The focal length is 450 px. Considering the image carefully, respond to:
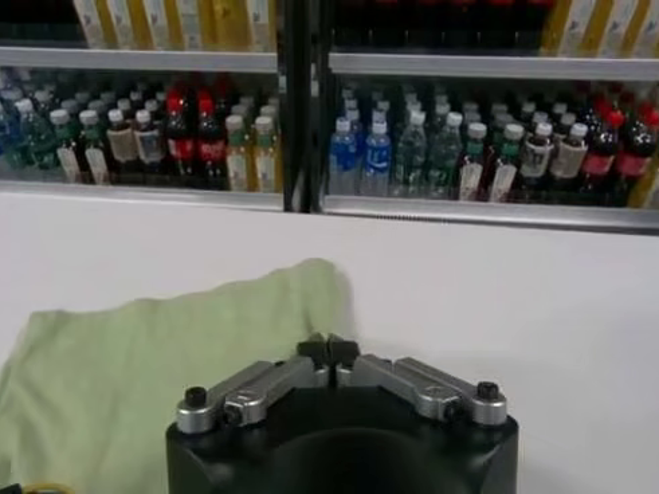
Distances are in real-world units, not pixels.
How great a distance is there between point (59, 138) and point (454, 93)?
39.25 inches

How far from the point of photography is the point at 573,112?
105.6 cm

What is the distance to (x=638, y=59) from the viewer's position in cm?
87.7

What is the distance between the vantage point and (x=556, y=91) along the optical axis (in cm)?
113.2

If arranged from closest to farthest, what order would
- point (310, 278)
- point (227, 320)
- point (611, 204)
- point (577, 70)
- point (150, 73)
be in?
point (227, 320), point (310, 278), point (577, 70), point (611, 204), point (150, 73)

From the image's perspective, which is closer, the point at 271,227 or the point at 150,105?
the point at 271,227

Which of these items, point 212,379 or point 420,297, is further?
point 420,297

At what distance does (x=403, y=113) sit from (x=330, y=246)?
2.841 feet

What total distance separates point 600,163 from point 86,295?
107.5cm

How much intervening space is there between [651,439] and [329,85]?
874 millimetres

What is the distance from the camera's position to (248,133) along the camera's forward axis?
106.1cm

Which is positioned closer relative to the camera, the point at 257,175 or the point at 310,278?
the point at 310,278

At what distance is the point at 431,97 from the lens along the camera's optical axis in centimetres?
111.5

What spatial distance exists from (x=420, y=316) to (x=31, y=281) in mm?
231

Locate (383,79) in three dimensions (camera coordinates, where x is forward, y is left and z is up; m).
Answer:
(1.163, -0.138, 0.433)

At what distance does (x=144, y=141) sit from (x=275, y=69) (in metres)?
0.370

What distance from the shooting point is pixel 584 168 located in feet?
3.333

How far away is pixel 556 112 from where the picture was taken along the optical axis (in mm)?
1055

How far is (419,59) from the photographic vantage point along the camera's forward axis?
902 millimetres

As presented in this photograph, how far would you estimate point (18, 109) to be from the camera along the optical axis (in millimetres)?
1043

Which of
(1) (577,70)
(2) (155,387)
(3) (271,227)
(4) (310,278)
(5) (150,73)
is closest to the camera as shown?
(2) (155,387)

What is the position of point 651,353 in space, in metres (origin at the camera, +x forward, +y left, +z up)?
(0.230, -0.165, -0.055)

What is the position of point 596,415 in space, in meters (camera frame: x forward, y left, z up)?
(0.202, -0.120, -0.076)
